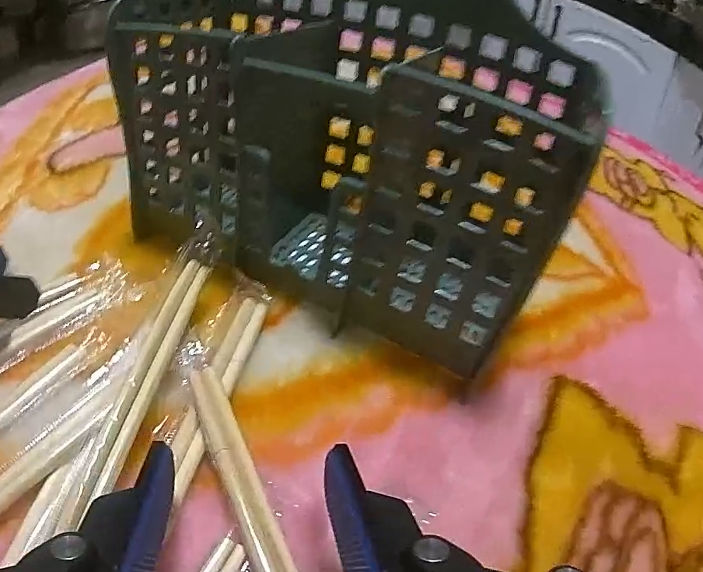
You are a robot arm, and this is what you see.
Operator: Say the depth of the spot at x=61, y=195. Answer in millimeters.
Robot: approx. 238 millimeters
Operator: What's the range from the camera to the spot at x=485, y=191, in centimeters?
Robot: approx. 13.7 centimeters
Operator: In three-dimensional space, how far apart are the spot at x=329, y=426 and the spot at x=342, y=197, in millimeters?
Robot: approx. 79 millimeters
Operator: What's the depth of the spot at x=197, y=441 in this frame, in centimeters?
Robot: approx. 14.4 centimeters
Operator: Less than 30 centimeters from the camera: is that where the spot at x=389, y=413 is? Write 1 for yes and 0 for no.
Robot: 1
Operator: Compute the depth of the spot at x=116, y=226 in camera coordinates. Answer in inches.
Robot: approx. 8.8 inches
